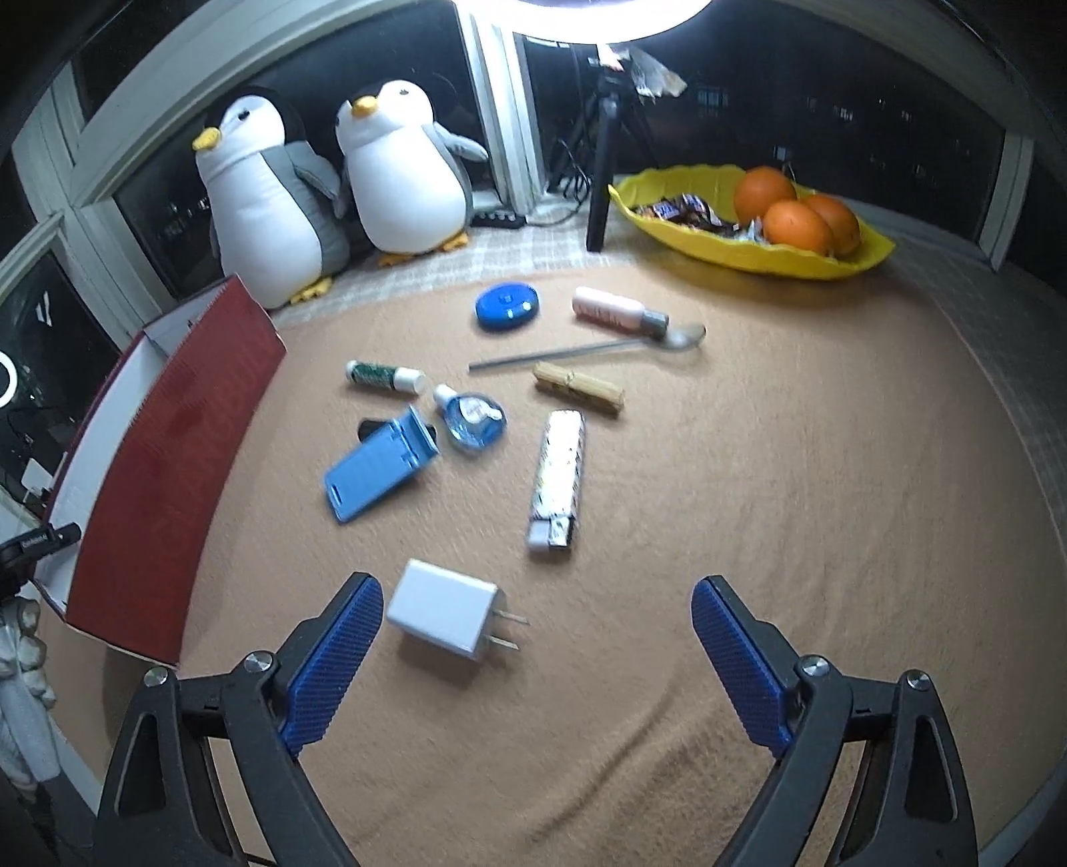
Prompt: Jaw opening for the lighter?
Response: 2.3 cm.

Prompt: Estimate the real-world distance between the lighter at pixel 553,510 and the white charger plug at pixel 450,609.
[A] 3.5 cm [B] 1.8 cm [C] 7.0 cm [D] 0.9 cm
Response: C

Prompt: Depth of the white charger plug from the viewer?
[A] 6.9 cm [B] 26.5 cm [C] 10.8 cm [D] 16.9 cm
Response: D

